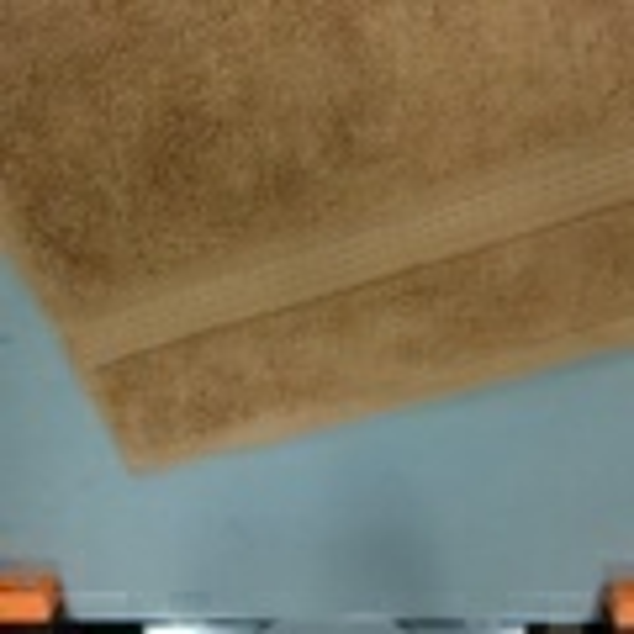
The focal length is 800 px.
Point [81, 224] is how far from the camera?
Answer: 31.0 centimetres
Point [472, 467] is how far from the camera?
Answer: 35.5 centimetres
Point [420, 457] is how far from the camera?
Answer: 35.4 centimetres
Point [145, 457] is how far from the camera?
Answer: 35.2 centimetres
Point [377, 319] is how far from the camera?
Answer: 32.4 centimetres
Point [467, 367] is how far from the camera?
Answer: 33.3 centimetres
